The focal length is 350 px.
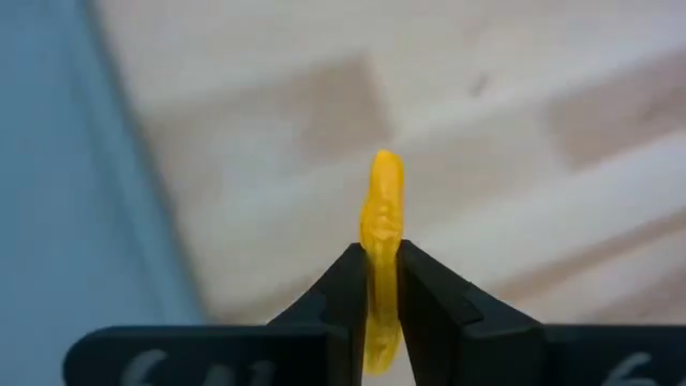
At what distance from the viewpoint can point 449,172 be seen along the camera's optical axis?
155mm

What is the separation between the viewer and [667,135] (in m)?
0.168

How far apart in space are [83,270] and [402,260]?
0.383 feet

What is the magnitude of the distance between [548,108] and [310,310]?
0.515 feet

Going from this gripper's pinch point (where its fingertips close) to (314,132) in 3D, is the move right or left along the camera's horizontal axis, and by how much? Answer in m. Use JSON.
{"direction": "left", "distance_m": 0.024}

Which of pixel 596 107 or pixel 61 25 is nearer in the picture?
pixel 61 25

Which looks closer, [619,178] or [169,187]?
[169,187]

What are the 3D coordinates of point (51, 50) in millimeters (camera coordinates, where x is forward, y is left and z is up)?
(138, 119, 59)

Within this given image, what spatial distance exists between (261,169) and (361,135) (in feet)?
0.152

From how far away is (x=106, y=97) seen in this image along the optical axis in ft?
0.452

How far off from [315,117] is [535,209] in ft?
0.351

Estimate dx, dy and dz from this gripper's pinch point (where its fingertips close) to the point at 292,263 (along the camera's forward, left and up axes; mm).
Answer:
(33, 33, -8)

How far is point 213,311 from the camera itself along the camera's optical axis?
13.2cm

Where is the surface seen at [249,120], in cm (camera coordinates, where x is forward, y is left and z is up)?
(15.1, 4.2, 3.3)

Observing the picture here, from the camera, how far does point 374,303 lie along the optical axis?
9.9cm

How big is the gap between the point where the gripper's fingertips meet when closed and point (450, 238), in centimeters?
5.4

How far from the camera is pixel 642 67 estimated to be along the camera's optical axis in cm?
17.3

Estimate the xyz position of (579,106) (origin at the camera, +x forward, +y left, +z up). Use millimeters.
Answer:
(166, -112, 43)

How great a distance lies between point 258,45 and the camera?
0.515 ft

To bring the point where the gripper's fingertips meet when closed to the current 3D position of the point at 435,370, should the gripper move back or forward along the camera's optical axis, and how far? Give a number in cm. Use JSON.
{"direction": "back", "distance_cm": 3.8}

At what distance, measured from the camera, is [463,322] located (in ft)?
0.194

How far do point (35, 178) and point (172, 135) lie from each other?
5.0 cm

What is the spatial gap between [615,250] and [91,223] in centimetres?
22.0

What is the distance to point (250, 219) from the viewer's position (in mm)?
144

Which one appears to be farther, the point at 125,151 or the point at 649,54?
the point at 649,54
